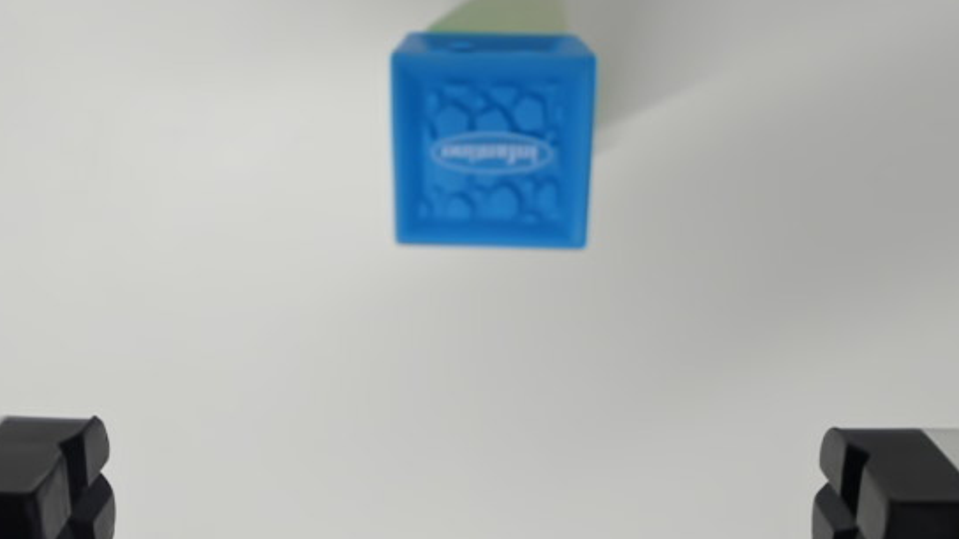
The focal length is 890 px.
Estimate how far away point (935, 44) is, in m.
0.329
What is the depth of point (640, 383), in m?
0.373
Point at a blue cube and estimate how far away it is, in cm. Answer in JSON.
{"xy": [494, 110], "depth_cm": 23.6}
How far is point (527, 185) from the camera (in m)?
0.241
